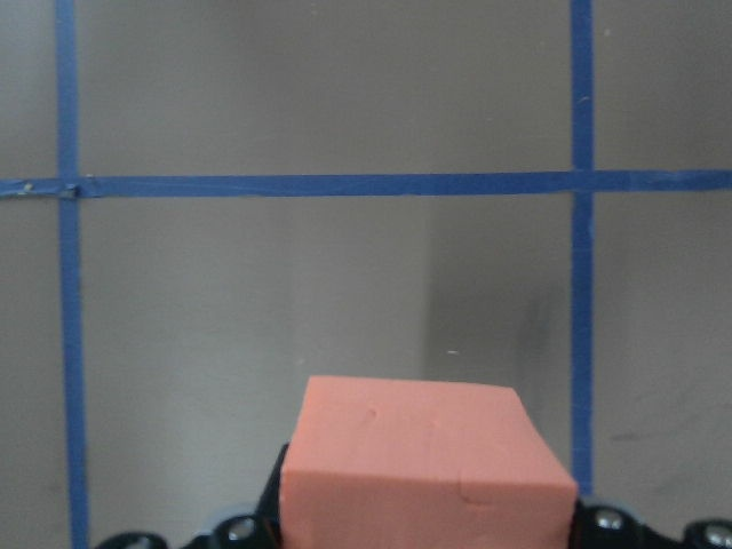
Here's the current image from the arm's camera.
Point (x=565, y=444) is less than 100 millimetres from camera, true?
No.
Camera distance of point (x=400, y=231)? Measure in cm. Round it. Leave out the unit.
25
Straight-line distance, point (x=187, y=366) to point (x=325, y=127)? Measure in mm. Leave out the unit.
132
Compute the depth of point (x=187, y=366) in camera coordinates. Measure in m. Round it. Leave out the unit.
0.26
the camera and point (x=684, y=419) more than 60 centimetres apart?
No.
